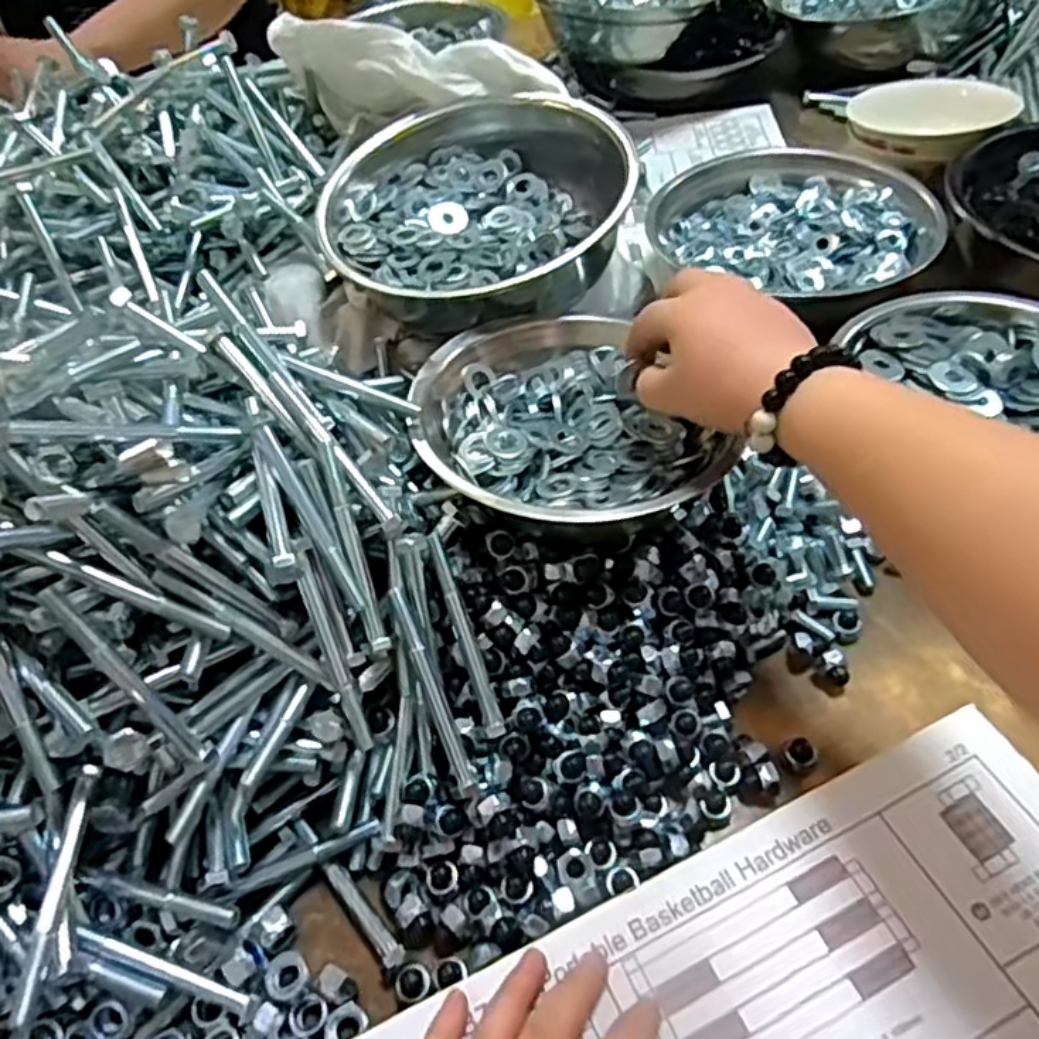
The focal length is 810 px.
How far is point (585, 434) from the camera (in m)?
0.43
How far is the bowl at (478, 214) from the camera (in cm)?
56.6
